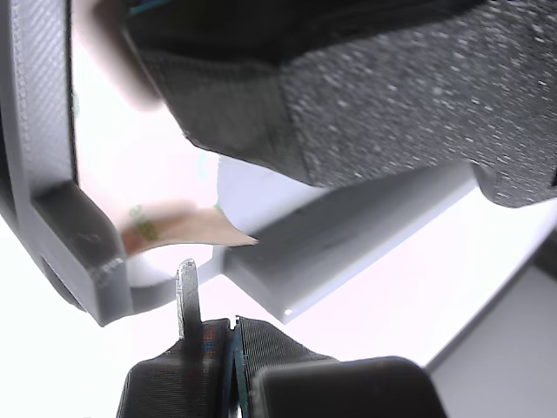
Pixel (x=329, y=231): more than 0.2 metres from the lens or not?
no
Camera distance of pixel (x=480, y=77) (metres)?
0.070 metres
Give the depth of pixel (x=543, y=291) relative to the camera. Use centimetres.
88.5 centimetres
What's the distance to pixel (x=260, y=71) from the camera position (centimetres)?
6.6 centimetres
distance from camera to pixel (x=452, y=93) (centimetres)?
7.2 centimetres
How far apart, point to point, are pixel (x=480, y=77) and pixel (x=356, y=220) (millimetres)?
85 millimetres
